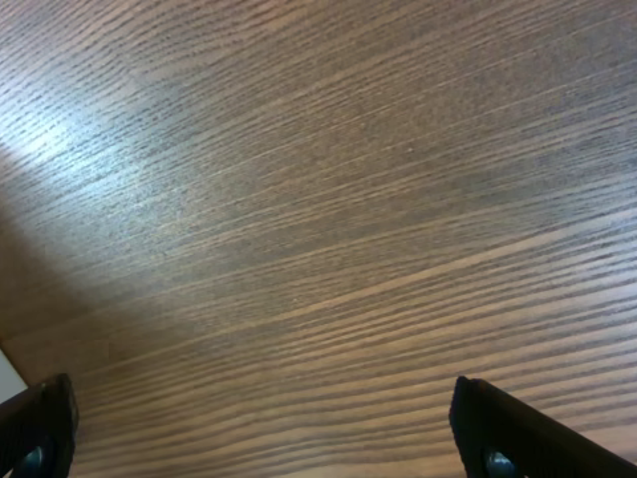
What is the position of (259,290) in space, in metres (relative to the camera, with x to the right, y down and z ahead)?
(-0.030, 0.026, 0.214)

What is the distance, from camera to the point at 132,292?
0.736ft

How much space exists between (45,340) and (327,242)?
7.30 inches

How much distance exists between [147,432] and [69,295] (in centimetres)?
10.1

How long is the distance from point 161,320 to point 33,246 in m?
0.082

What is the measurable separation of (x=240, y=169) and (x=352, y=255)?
64mm

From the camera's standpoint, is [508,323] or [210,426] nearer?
[508,323]

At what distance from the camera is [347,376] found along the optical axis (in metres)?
0.226

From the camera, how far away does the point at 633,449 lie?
0.720ft

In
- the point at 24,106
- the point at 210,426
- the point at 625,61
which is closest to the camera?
the point at 625,61

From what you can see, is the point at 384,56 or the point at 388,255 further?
the point at 388,255

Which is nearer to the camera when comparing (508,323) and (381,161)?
(381,161)

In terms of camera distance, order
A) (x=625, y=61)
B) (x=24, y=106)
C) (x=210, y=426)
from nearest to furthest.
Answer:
(x=625, y=61) → (x=24, y=106) → (x=210, y=426)

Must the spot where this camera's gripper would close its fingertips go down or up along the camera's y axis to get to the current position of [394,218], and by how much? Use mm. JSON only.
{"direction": "up", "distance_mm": 43}

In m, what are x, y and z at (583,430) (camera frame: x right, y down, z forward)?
(0.126, 0.092, 0.219)

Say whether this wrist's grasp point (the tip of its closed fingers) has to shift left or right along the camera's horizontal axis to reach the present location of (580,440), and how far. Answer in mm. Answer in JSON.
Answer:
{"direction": "right", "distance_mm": 49}

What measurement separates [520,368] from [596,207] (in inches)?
3.17

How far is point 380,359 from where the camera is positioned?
0.720 feet

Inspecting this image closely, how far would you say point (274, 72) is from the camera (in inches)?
6.91

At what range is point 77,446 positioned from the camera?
0.277m

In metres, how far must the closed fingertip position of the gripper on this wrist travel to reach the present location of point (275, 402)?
0.156

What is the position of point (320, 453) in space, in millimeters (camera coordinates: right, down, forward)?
(1, 123, 248)

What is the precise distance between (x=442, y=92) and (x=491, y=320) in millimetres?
104

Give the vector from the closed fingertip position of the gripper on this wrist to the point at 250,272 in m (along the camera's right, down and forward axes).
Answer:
(-0.024, -0.018, 0.116)

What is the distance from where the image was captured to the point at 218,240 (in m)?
0.207

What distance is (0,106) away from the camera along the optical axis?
0.639 feet

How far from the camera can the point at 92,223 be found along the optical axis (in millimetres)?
212
